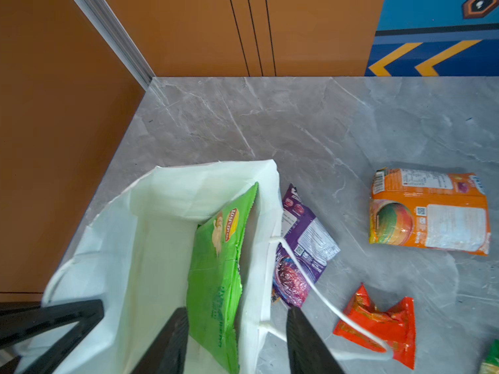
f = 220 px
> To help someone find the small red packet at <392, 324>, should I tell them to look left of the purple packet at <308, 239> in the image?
no
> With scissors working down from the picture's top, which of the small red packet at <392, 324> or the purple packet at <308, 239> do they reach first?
the purple packet
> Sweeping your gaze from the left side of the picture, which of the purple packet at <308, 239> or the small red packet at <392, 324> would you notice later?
the small red packet
